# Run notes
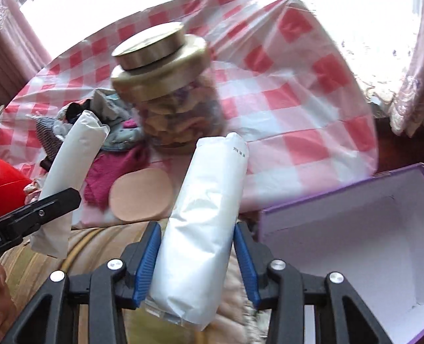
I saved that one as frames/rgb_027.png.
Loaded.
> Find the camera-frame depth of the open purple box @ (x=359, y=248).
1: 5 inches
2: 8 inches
2
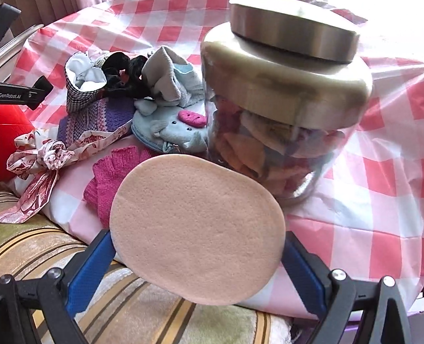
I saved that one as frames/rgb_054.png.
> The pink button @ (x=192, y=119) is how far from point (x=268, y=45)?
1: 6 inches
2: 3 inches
1
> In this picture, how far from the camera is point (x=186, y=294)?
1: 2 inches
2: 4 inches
2
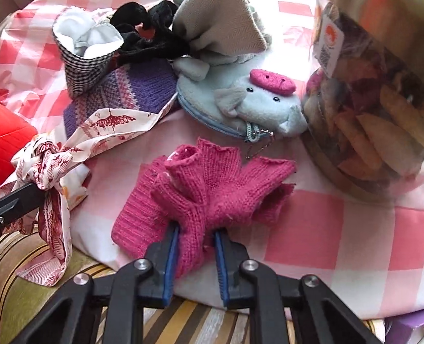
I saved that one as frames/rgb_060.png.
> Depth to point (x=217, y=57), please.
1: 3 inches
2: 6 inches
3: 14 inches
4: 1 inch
2
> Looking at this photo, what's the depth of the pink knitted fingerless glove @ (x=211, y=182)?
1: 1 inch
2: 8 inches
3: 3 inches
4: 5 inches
4
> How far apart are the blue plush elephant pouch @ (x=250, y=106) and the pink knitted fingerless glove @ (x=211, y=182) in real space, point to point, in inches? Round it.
2 inches
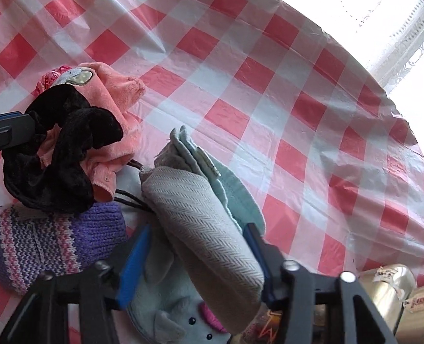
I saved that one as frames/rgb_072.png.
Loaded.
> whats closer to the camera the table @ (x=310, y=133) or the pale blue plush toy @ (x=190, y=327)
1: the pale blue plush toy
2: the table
1
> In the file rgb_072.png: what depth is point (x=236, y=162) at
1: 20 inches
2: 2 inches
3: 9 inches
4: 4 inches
3
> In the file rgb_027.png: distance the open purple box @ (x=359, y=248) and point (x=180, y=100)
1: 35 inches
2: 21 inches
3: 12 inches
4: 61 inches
3
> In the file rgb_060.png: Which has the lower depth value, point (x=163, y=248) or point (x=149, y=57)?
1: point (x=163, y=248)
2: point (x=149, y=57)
1
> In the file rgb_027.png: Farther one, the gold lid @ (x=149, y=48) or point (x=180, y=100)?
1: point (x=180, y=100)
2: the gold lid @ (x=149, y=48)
1
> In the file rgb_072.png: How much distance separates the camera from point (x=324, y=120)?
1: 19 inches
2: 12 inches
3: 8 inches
2
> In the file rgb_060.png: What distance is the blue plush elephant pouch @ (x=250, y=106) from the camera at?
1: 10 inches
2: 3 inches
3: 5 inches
3
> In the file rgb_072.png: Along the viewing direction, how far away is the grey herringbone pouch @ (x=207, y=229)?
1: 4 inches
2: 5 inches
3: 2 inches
1
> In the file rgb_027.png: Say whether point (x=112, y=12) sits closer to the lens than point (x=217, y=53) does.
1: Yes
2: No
2
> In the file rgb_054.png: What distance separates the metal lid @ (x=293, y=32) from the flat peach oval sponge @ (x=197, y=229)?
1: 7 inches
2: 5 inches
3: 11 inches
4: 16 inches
2
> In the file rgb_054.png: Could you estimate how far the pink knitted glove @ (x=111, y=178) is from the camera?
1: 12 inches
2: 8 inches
2
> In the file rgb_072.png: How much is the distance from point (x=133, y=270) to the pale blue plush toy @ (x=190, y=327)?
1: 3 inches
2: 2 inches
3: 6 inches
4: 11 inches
1
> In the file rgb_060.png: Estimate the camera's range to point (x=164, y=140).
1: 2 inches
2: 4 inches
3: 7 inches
3
